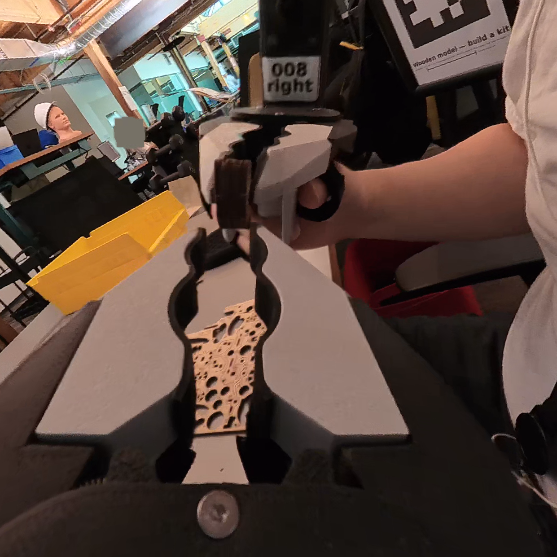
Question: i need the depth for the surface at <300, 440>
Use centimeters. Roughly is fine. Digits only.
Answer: 7

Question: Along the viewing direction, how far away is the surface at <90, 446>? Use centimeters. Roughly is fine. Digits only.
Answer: 6

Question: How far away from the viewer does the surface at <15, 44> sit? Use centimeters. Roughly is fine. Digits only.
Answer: 434

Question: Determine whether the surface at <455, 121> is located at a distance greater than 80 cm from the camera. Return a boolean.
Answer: True

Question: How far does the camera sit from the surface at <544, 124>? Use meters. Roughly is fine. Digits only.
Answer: 0.21

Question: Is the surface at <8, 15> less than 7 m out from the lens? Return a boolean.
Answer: True

